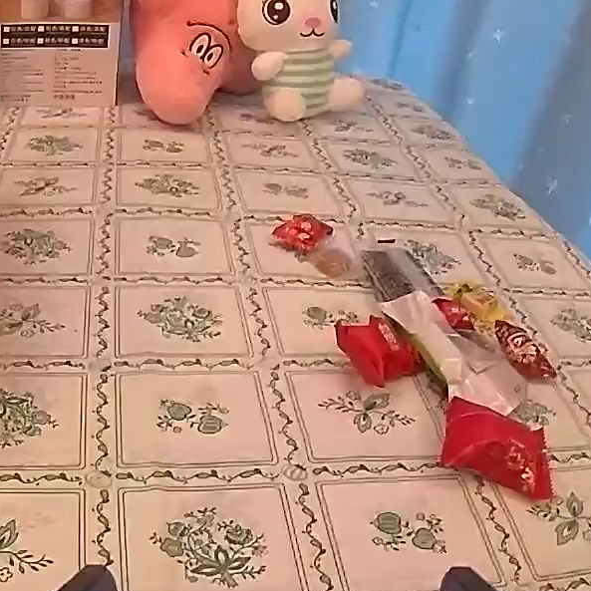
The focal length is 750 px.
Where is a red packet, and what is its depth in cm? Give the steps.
Position in the image: (497, 457)
Opposite edges: (487, 479), (512, 415)
Size in the image = √((512 − 487)² + (479 − 415)²) = 69 px
True size ≈ 3.8 cm
Distance = focal length × true size ÷ size in the image = 750 × 3.8 ÷ 69 = 41.3 cm
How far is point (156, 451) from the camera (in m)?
0.39
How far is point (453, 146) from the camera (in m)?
0.77
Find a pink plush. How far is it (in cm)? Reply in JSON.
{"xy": [183, 39], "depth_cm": 69.9}
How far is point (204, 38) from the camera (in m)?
0.71
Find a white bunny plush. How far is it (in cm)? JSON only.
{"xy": [298, 34], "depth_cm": 69.4}
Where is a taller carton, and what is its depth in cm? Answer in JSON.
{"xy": [59, 19], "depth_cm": 65.5}
